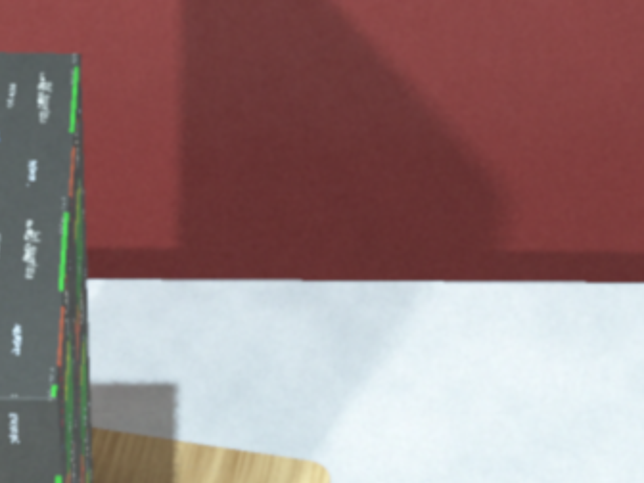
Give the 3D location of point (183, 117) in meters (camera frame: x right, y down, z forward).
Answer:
(-0.086, -0.076, 1.241)

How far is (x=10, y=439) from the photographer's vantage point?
0.737 metres

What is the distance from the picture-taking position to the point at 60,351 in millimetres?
741

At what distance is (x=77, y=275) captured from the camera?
2.841 ft

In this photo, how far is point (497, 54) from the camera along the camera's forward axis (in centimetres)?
122.2

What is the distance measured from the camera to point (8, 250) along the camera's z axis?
0.779 metres

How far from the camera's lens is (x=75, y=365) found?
0.857 meters

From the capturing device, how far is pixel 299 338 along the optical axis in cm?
115.0

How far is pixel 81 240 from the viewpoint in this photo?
89.9cm

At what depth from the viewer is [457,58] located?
1.222 meters
